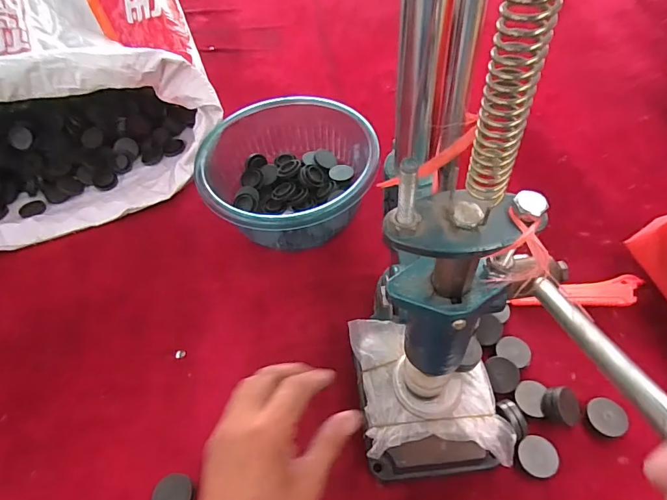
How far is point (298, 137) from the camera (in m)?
0.506
